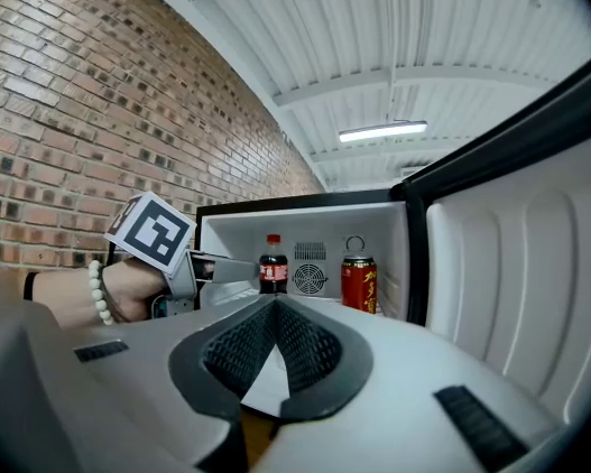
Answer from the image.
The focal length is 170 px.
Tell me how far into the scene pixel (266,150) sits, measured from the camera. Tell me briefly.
Approximately 134.8cm.

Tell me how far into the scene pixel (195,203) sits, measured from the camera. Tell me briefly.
Approximately 74.3cm.

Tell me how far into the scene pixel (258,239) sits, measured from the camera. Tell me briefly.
Approximately 50.8cm.

